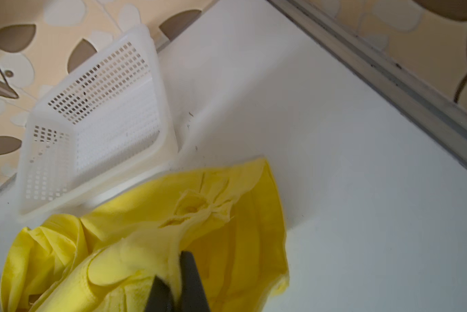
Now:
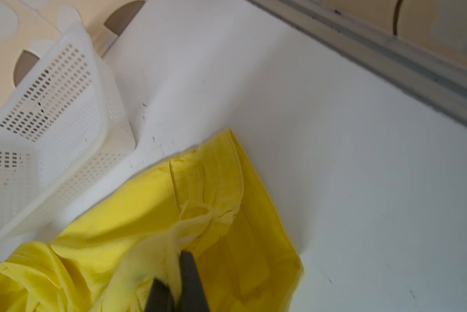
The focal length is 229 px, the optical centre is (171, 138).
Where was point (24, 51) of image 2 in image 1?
[83, 40]
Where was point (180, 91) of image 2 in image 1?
[230, 109]
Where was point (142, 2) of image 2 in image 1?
[199, 12]
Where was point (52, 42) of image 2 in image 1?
[109, 35]
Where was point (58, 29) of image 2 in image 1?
[117, 25]
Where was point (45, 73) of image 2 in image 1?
[100, 64]
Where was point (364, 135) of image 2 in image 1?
[413, 194]
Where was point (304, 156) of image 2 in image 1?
[349, 200]
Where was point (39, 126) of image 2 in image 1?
[82, 111]
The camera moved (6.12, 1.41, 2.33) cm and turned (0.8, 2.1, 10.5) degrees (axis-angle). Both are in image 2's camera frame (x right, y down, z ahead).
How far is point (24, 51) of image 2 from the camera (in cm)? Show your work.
Same point in image 1: (83, 40)
Lens distortion: small, but non-square pixels can throw off triangulation
Depth ≈ 47.8 cm
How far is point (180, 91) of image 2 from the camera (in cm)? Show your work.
Same point in image 1: (230, 109)
Lens distortion: small
Corrected for the turn = (230, 109) rotated by (-0.8, -2.1, -10.5) degrees = (215, 103)
Shift in x = 215 - 180 = 35 px
Pixels from centre = 215 - 171 = 44 px
Depth = (focal length · move right - pixels from centre · move ahead) / shift = (229 · 6.12 - 44 · 2.33) / 35 = (1401.48 - 102.52) / 35 = 1298.96 / 35 = 37.1 cm
